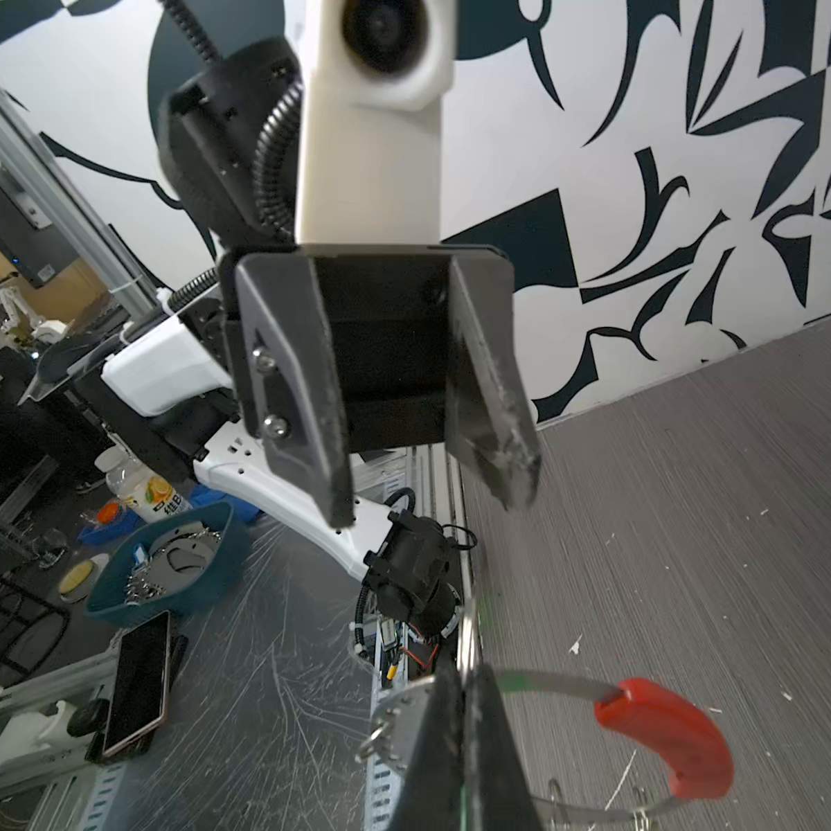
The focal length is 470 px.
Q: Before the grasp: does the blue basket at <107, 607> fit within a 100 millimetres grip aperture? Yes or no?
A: No
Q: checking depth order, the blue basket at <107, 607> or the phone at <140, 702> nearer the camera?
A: phone
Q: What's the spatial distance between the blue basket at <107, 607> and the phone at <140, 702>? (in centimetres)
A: 20.9
